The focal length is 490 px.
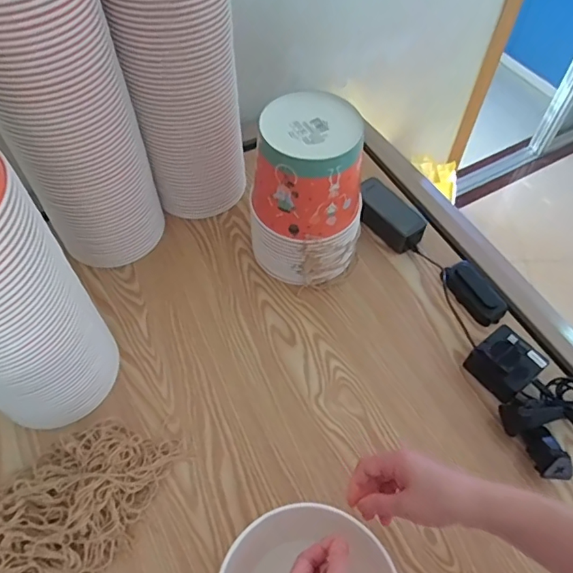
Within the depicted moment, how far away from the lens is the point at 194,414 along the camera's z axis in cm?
65.0

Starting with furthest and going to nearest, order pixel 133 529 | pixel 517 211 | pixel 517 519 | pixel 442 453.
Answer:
pixel 517 211
pixel 442 453
pixel 133 529
pixel 517 519

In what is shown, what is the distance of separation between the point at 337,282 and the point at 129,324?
1.046 ft

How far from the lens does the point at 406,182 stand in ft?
2.99

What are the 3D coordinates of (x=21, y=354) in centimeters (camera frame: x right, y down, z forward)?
(-26.8, 6.8, 49.9)

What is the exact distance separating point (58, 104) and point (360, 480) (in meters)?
0.52

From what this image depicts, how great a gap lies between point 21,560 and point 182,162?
1.788 feet

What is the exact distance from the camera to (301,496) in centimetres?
59.3

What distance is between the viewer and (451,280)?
0.76m

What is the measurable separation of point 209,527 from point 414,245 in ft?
1.63

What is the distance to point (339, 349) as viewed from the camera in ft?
2.32

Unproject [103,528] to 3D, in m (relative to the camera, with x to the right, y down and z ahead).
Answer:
(-0.203, 0.268, 0.546)

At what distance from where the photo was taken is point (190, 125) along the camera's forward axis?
2.339 ft

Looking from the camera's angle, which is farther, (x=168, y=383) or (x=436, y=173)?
(x=436, y=173)

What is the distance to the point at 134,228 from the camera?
73.5 centimetres

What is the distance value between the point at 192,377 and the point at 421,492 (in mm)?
353

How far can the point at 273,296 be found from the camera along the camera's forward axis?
0.75m

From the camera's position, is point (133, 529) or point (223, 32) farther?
point (223, 32)

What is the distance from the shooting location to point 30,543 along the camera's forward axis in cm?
52.5

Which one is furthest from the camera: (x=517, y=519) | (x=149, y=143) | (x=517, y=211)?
(x=517, y=211)

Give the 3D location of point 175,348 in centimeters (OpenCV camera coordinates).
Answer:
(-15.8, 8.8, 70.3)

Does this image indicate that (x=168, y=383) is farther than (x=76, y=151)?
Yes

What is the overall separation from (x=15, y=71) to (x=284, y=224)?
1.148 feet
